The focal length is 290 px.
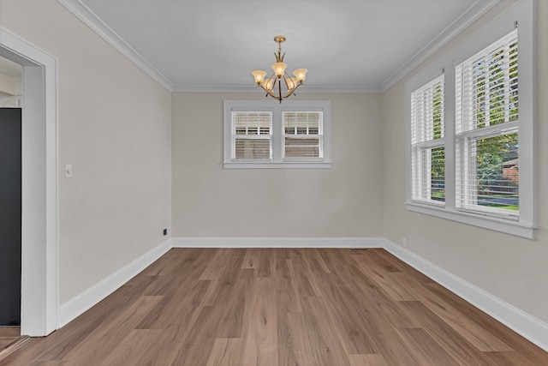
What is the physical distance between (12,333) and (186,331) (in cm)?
137

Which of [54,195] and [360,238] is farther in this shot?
[360,238]

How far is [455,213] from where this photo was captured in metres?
2.98

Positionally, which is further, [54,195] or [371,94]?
[371,94]

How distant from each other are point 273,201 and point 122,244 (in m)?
2.41

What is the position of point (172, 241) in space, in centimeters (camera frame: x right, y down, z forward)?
(-174, 100, 494)

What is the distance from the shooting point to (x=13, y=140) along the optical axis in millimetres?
2455

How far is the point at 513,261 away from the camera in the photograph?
2.30m

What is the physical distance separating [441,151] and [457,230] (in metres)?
0.96

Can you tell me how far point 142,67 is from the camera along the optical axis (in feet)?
12.6

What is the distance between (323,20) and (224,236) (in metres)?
3.55

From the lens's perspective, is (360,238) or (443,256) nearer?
(443,256)

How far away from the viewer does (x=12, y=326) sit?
2455 mm

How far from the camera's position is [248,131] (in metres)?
5.02

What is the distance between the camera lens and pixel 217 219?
4.97 meters

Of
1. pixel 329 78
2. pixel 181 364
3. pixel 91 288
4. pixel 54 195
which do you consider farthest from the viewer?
pixel 329 78

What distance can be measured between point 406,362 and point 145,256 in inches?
131

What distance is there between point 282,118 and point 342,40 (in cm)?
190

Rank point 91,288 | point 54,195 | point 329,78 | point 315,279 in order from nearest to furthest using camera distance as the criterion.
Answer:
1. point 54,195
2. point 91,288
3. point 315,279
4. point 329,78

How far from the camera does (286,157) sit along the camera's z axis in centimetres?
500

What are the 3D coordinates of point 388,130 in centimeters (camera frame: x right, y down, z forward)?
(188, -86, 476)

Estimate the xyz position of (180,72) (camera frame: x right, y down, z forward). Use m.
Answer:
(-1.38, -1.63, 4.26)

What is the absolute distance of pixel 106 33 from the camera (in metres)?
3.00
